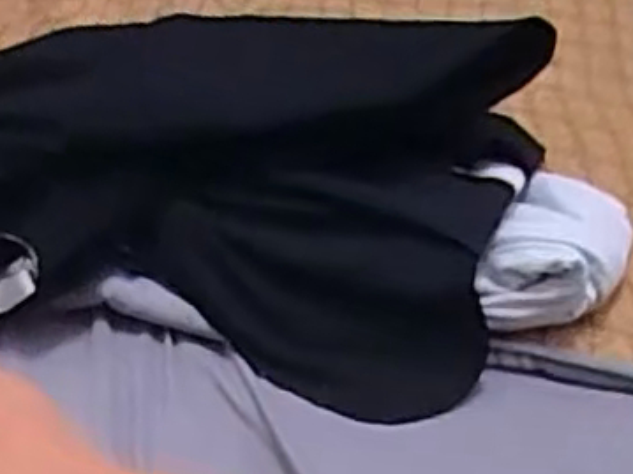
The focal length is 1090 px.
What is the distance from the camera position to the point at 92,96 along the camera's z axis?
2.423 ft

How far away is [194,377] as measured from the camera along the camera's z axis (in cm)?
68.8

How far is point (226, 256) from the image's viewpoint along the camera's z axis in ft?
2.257

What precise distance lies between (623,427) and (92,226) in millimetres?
344

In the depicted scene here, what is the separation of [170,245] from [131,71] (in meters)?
0.150

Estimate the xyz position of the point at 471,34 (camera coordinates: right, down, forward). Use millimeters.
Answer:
(107, -141, 792)

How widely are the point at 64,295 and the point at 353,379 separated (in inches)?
7.91

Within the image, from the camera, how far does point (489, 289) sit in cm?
68.0

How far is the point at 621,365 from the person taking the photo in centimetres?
67.3

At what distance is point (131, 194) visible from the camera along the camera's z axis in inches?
26.85

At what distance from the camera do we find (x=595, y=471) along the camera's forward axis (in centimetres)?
62.2

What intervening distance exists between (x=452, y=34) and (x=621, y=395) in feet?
0.940

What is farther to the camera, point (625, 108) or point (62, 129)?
point (625, 108)

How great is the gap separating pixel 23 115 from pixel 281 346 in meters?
0.228

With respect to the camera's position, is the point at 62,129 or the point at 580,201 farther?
the point at 580,201

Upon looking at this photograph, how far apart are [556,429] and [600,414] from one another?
0.091ft

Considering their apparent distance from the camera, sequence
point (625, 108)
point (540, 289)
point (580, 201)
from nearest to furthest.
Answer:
point (540, 289), point (580, 201), point (625, 108)

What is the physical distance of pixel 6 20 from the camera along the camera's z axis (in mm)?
1052

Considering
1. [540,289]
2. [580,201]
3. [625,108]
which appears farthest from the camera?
[625,108]

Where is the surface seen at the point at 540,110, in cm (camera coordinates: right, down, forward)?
(18.7, -10.6, 95.8)

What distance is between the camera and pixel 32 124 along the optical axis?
69.6 centimetres

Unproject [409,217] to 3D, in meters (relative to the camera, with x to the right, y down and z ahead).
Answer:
(0.058, -0.012, 0.706)

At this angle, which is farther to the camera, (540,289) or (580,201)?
(580,201)
